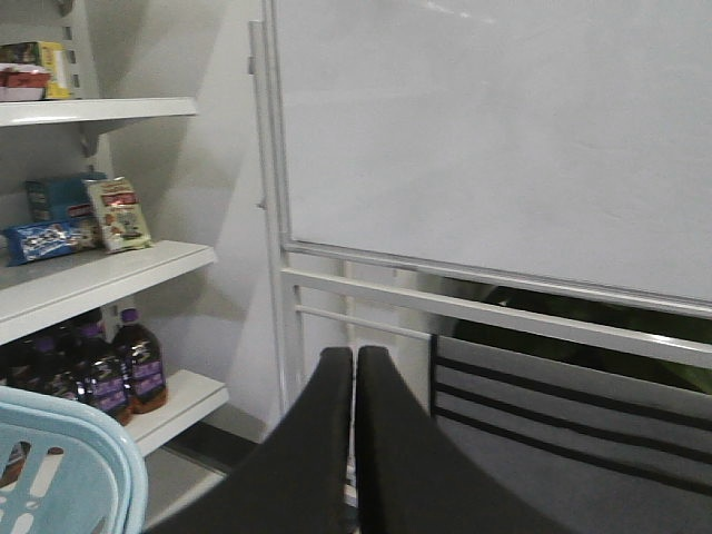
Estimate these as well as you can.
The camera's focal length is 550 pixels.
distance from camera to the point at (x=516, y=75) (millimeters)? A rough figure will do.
About 600 mm
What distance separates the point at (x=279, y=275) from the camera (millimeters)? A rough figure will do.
About 847 mm
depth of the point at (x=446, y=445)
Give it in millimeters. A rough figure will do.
About 79 mm
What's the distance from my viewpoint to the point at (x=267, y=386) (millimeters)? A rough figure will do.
About 1443 mm
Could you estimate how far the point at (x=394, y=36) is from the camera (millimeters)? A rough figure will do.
About 660 mm
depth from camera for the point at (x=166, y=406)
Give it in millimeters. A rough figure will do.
About 1120 mm
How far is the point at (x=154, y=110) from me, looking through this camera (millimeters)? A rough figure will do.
About 977 mm
